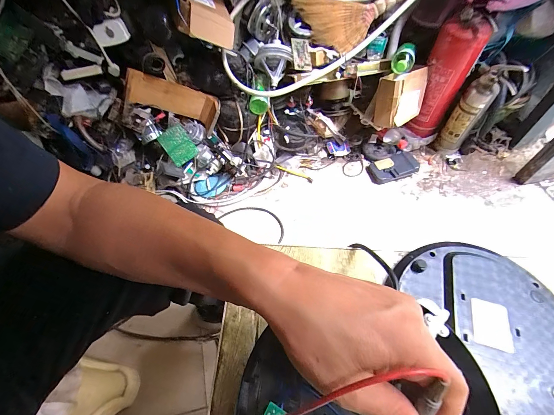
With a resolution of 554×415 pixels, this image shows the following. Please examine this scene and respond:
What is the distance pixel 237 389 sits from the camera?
285 millimetres

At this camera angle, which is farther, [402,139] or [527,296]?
[402,139]

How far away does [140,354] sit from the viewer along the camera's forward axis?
2.354 ft

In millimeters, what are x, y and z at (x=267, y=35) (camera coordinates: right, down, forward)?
(-37, -645, 1027)

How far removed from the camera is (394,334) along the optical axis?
0.155 meters

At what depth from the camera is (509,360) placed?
0.928 feet

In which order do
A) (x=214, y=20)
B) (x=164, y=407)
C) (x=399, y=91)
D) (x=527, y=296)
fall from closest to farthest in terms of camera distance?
(x=527, y=296)
(x=164, y=407)
(x=214, y=20)
(x=399, y=91)

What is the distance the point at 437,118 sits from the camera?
40.89 inches

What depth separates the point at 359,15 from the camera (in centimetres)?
91.1

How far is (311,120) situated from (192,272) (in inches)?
37.58

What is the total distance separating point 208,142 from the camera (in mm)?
1025

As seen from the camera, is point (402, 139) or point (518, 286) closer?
point (518, 286)

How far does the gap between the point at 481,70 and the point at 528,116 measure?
0.315 m

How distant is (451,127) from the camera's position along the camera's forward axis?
3.317 ft

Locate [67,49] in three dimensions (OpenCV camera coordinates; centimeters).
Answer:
(-59.4, -44.6, 77.4)

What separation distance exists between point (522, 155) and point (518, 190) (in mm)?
216

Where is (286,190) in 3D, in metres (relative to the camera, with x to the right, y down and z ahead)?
(0.035, -0.067, 1.058)

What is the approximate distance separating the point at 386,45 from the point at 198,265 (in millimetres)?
1137

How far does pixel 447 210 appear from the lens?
1.004 metres

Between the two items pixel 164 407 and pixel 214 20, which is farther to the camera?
pixel 214 20

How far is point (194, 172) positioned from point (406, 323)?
0.965 metres

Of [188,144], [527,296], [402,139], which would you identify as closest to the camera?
[527,296]

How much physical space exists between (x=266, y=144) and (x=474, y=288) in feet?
2.840
